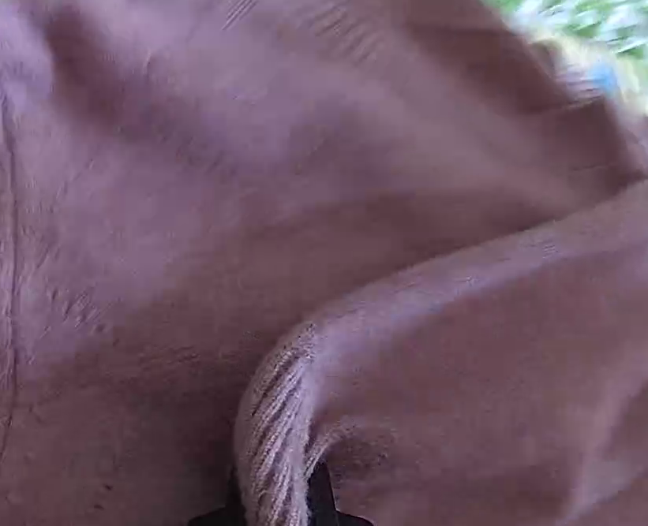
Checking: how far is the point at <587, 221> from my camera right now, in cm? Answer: 15.3
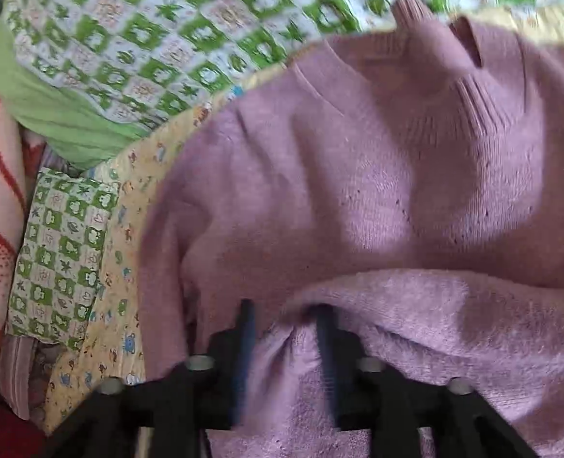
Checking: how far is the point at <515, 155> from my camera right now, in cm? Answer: 10.1
